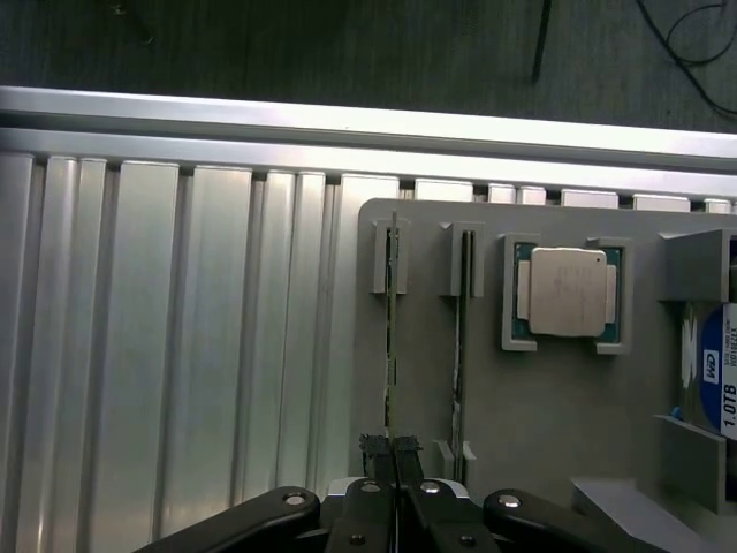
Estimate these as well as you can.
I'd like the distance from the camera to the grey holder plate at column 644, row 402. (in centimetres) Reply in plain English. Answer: Looks like 23.5 cm.
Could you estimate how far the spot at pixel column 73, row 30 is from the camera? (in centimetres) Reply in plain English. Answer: Estimated at 109.2 cm.
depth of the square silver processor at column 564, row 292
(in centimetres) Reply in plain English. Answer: 22.3 cm from the camera.
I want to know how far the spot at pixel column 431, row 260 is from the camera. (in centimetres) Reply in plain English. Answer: I'd say 23.7 cm.
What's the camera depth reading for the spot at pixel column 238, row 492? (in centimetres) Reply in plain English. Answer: I'd estimate 23.7 cm.
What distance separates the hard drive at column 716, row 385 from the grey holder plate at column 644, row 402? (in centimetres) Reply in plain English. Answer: It's about 3.7 cm.
